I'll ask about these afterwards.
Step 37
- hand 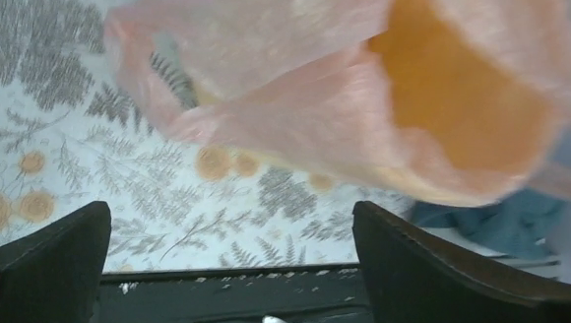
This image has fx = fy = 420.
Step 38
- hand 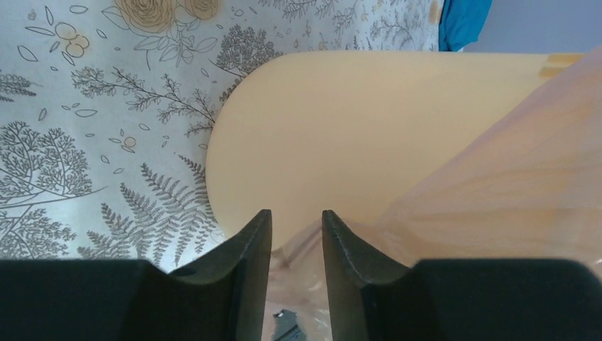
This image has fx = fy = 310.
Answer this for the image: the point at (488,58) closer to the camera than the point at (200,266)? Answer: no
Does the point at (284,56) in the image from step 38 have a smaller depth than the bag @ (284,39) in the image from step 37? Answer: no
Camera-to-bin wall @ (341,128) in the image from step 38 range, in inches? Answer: 6.9 inches
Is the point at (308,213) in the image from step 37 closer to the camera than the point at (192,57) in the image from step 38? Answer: no
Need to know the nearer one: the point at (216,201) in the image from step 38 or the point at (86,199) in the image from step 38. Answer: the point at (86,199) in the image from step 38
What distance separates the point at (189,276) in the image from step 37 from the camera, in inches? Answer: 17.2 inches
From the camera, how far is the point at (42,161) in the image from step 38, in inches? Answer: 7.0 inches
